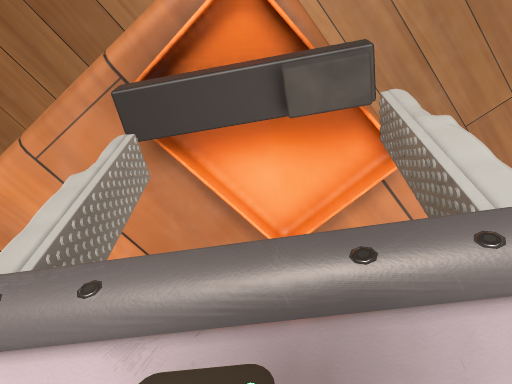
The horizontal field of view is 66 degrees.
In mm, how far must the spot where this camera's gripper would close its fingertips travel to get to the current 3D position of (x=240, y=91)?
68

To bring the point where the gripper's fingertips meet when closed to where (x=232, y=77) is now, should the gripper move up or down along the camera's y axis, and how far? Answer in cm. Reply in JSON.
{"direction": "up", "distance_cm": 4.3}

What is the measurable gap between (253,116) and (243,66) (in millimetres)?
31

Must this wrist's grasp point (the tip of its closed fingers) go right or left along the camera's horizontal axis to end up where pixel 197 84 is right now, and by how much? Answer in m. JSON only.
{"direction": "left", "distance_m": 0.036}

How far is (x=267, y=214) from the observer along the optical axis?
0.327 metres

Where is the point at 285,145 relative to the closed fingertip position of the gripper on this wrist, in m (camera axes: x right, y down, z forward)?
(0.021, -0.010, 0.113)

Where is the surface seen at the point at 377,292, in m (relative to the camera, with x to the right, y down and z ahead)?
(0.019, 0.015, 0.061)

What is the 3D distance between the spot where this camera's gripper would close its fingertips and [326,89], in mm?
68

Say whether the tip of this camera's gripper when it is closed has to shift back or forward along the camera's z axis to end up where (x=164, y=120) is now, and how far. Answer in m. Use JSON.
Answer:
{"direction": "forward", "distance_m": 0.066}

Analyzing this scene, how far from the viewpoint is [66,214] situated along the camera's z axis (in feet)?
0.415

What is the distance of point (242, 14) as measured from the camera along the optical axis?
25.4 centimetres

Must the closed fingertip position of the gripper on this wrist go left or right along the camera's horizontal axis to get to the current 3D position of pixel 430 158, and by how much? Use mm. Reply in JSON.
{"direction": "right", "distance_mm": 51}

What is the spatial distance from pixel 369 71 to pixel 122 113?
0.151 metres

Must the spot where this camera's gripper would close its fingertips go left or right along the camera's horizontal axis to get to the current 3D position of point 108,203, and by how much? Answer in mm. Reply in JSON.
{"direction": "left", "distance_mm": 56}

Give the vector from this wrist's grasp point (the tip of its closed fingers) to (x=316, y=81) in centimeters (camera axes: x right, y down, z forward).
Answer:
(3.4, -3.8, 4.2)

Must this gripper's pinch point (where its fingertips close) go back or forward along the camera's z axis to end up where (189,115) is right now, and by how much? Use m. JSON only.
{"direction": "forward", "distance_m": 0.065}

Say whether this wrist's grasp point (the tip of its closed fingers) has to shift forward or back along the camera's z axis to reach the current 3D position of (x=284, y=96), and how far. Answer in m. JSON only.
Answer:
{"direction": "forward", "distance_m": 0.058}

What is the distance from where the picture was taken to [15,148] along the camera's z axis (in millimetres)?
307

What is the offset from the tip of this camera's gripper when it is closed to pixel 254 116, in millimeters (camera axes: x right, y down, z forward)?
(-2, -22, 64)
